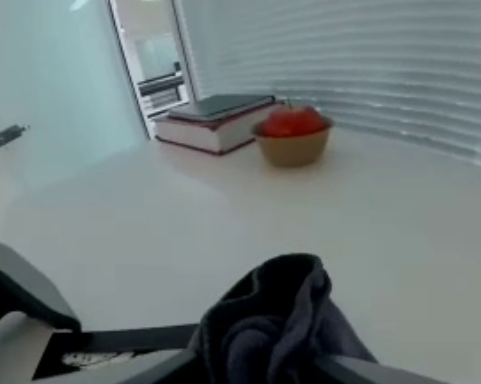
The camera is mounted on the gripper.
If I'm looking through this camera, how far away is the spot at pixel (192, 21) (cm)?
84.9 centimeters.
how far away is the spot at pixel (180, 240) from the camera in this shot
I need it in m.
0.267 meters.
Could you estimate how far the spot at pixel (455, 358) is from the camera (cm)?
10.9 centimeters.
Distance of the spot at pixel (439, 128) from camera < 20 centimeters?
No.
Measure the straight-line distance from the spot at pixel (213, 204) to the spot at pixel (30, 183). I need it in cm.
174.6 centimeters.
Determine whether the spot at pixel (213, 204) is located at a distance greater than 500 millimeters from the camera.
No.
